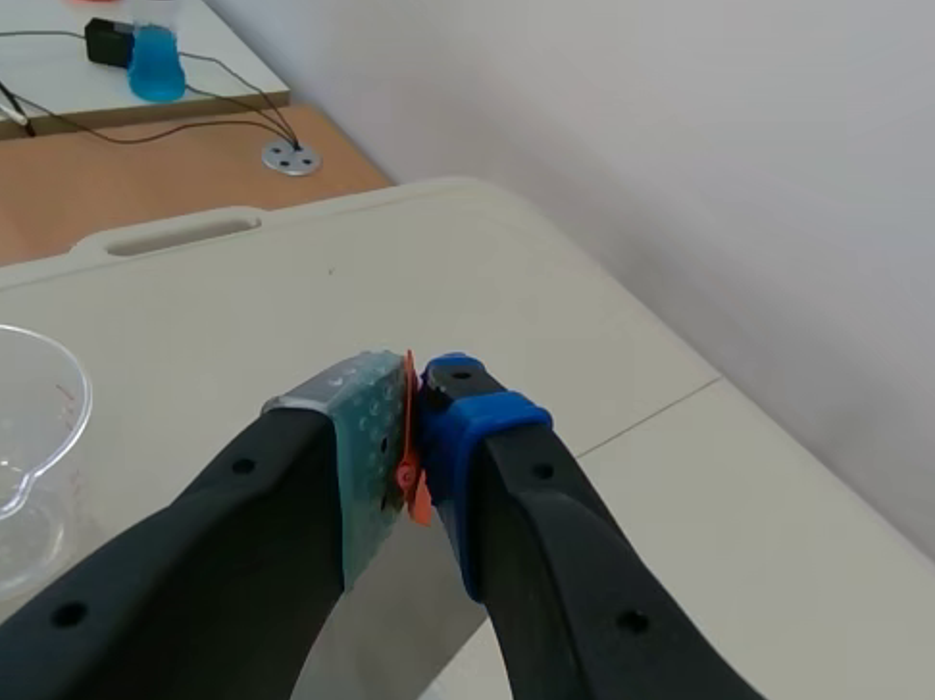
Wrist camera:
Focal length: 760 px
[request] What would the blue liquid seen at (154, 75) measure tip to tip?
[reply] Best guess, 8.9 cm.
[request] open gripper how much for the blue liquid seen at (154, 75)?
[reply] Around 5.7 cm across.
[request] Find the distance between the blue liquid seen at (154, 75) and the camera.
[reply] About 93.9 cm from the camera.
